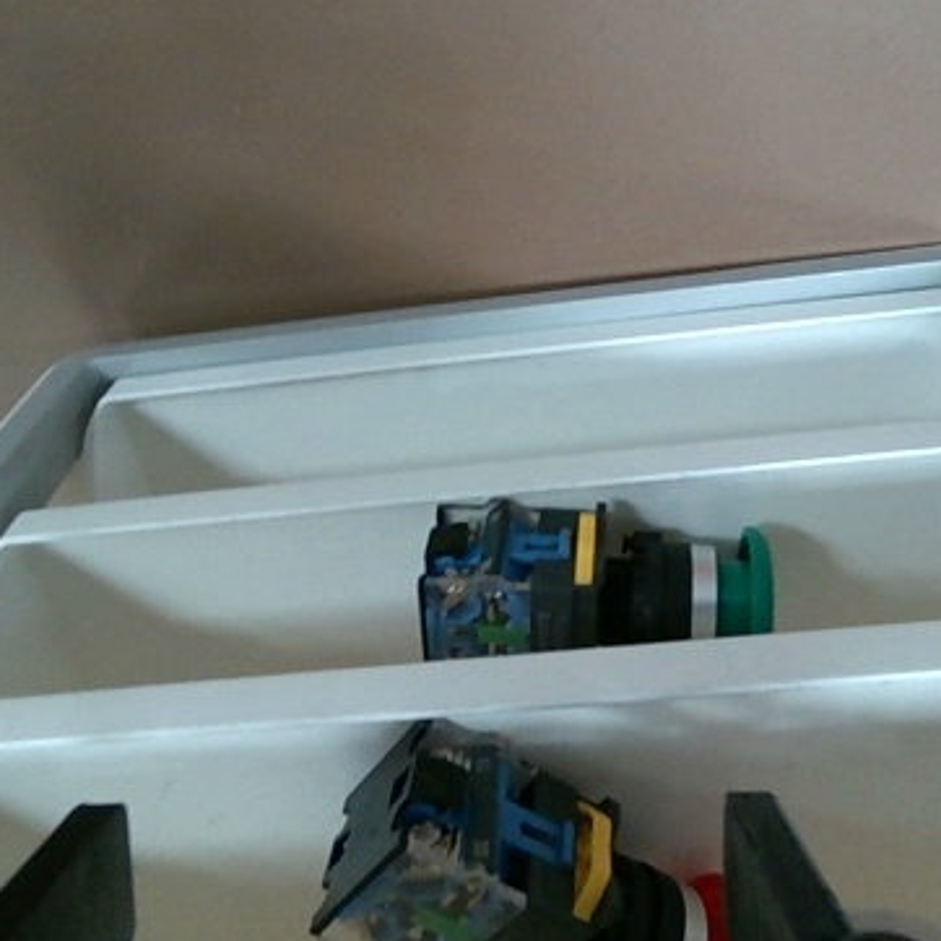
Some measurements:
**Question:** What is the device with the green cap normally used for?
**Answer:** It is normally pressed by hand to switch an electrical circuit.

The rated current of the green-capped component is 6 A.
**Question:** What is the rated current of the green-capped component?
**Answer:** The rated current of the green-capped component is 6 A.

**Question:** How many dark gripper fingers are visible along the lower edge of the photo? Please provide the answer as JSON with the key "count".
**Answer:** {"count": 2}

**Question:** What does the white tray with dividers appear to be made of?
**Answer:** Rigid plastic

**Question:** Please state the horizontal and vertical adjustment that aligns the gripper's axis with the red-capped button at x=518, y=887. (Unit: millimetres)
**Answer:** 14 millimeters right, then 10 millimeters down.

